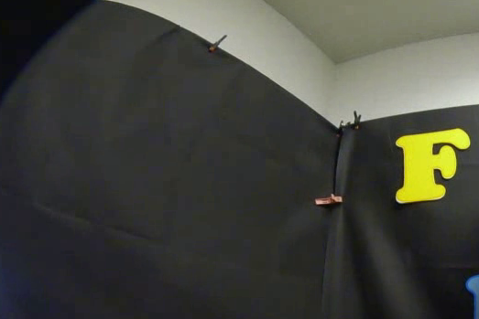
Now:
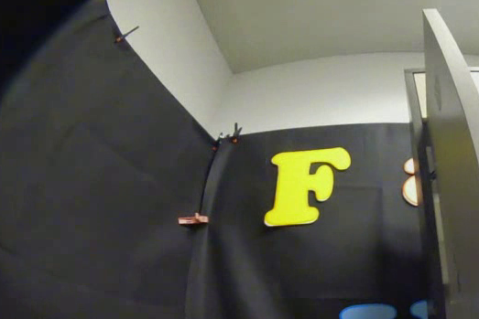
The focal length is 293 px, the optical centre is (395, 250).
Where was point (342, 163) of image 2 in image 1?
[463, 142]
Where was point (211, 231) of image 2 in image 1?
[345, 210]
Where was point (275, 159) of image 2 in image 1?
[399, 142]
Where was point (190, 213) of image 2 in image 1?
[325, 194]
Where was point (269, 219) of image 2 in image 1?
[400, 197]
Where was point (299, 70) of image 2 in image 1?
[402, 55]
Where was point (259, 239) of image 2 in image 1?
[392, 215]
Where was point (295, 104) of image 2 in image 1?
[407, 88]
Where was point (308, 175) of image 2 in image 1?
[432, 155]
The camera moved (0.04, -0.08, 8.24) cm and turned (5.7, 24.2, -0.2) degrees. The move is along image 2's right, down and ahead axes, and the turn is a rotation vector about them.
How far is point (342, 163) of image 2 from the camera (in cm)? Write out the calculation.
Match in image 1: (463, 142)
Lens distortion: too large to triangulate
Estimated depth ≈ 99.0 cm
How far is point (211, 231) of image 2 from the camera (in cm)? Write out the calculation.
Match in image 1: (345, 210)
Lens distortion: too large to triangulate
Estimated depth ≈ 84.7 cm
